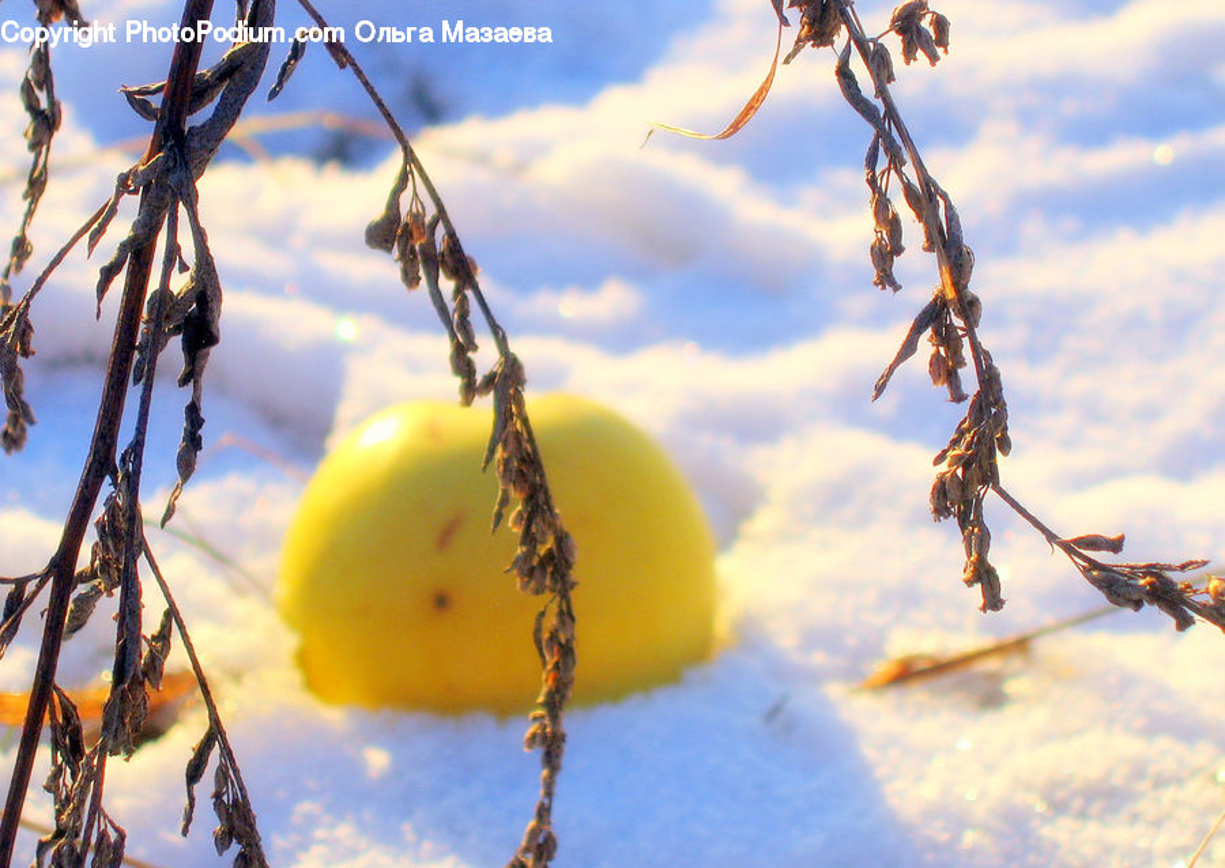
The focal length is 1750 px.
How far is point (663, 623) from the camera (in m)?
0.324
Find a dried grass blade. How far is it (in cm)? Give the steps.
Pixel: (747, 105)
Endpoints: (644, 143), (786, 21)
Size in the image = sqrt((786 - 644)**2 + (143 - 21)**2) = 187 px
True size ~ 2.1 cm
Distance = focal length * true size / size in the image = 1750 * 2.1 / 187 = 19.7 cm
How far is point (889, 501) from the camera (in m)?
0.405
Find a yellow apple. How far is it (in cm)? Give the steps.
Pixel: (445, 566)
Endpoints: (282, 574), (711, 550)
Size in the image = sqrt((711 - 282)**2 + (574 - 550)**2) = 430 px
True size ~ 7.8 cm
Distance = focal length * true size / size in the image = 1750 * 7.8 / 430 = 31.7 cm
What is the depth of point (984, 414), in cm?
17.8
